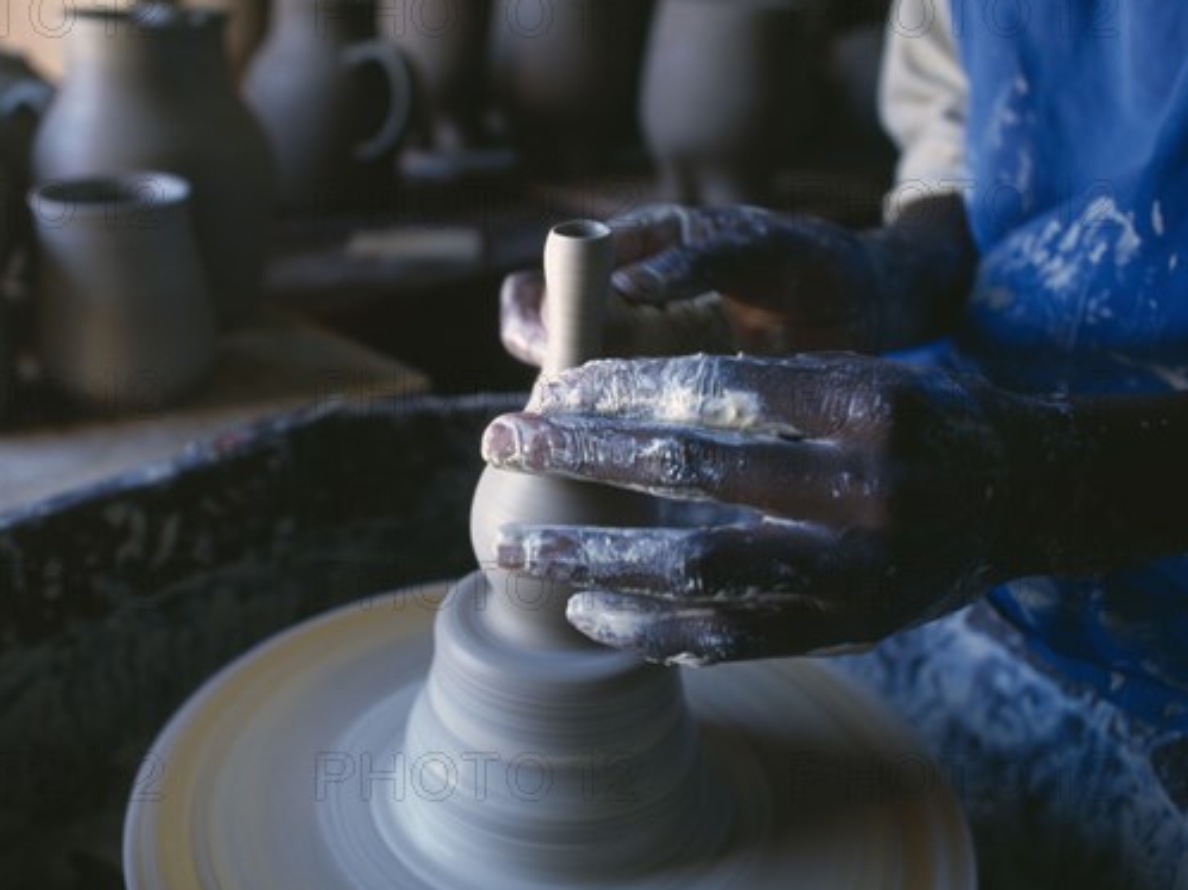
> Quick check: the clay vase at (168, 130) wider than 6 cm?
Yep
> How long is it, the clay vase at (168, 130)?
The physical length of the clay vase at (168, 130) comes to roughly 8 in.
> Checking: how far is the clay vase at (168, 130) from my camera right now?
The camera is separated from the clay vase at (168, 130) by 48 in.
